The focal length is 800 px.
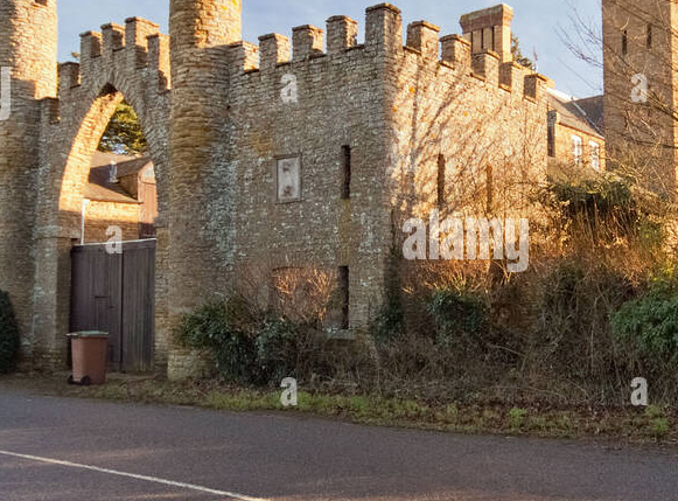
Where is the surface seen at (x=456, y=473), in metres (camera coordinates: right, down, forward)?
(1.20, 2.26, 7.96)

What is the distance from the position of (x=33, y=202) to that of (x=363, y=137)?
12551 mm

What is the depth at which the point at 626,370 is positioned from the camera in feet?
40.0

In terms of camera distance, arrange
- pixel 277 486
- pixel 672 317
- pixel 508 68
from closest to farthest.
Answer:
pixel 277 486 < pixel 672 317 < pixel 508 68

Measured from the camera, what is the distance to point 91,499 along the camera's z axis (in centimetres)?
735

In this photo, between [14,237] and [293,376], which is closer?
[293,376]

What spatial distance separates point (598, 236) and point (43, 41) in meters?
18.9

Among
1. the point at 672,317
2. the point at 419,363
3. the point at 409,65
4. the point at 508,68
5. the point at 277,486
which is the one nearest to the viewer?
the point at 277,486

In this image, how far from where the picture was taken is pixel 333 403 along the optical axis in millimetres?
13914

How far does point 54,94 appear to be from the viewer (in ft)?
87.5

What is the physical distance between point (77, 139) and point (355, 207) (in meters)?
10.4

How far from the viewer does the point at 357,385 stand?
15.3 metres

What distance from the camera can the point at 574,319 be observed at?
13406 millimetres

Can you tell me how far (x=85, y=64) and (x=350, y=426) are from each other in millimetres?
16733

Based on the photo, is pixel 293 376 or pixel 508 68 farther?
pixel 508 68

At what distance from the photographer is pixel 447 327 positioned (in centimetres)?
1514

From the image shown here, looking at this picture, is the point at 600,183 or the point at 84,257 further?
the point at 84,257

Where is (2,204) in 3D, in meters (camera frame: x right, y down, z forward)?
(-9.79, -1.29, 25.89)

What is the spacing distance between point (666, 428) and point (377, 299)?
8.42 meters

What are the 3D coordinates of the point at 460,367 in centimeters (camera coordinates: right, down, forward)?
(227, 216, 1461)

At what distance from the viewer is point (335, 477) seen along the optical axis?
7.93 metres

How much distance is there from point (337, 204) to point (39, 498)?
11748 mm

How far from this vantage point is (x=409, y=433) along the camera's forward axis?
35.9 ft
